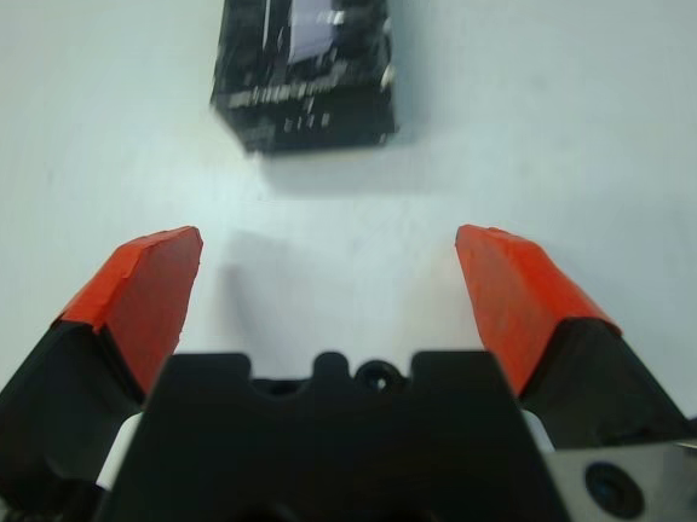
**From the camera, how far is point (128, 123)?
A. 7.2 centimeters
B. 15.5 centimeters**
B

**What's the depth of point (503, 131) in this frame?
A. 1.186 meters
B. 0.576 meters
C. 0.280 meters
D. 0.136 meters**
D

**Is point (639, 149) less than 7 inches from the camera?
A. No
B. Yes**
B

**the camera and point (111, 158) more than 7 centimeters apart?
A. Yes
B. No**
A

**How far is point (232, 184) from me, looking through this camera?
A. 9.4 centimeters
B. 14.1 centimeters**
B

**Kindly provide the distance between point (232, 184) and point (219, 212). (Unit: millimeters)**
12 millimeters.

